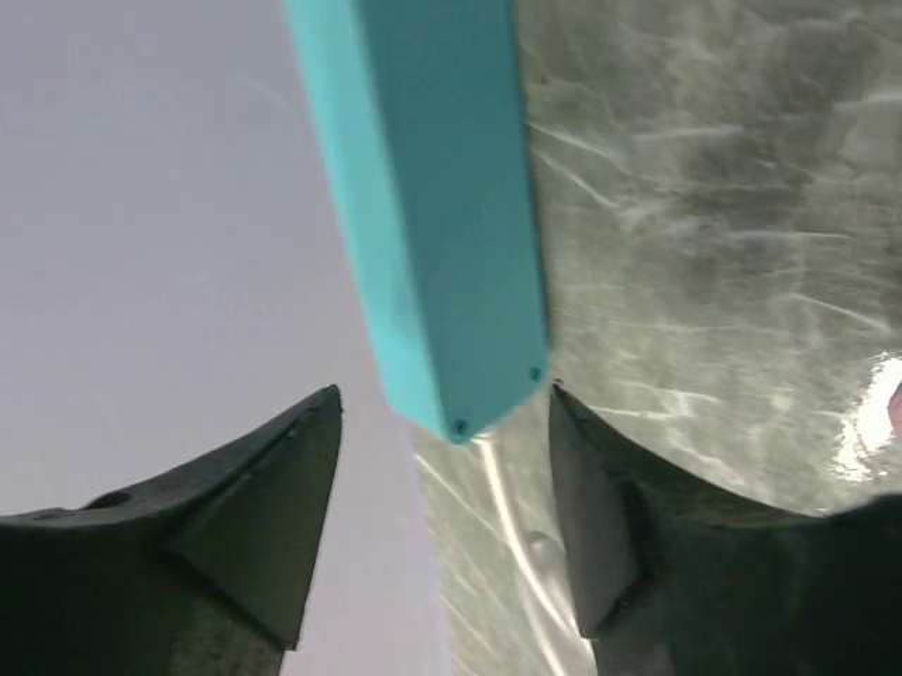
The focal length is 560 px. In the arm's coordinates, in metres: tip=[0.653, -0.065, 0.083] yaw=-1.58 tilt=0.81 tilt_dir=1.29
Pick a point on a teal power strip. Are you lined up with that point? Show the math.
Teal power strip: pixel (412, 80)
Where the gripper would land, going straight down: (576, 312)
Gap right in the picture ≈ -0.034 m
Gap up in the picture ≈ 0.072 m
Picture right, in the arm's axes = (cos(yaw), sin(yaw)) = (cos(-1.58), sin(-1.58)) = (-0.009, -1.000)
Picture up, in the arm's axes = (-sin(yaw), cos(yaw)) = (1.000, -0.009)
Move = gap right × picture right + gap up × picture up = -0.034 × (-0.009, -1.000) + 0.072 × (1.000, -0.009) = (0.072, 0.033) m
New position = tip + move = (0.653, -0.065) + (0.072, 0.033) = (0.725, -0.032) m
Length of the move = √(0.072² + 0.033²) = 0.079 m
Lined up (within 0.02 m)? 0.079 ≥ 0.02, so no
